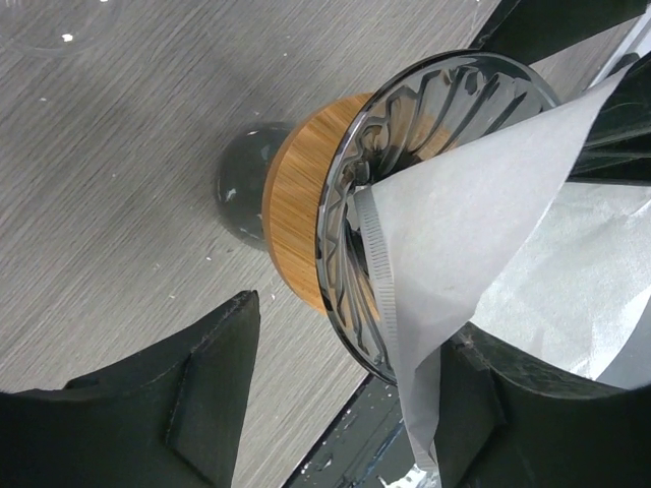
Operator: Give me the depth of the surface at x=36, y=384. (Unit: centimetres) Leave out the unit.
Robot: 27.5
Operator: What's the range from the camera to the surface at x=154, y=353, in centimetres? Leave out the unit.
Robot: 9.2
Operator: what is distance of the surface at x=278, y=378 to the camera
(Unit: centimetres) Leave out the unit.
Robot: 34.4
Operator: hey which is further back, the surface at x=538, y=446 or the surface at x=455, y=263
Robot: surface at x=455, y=263
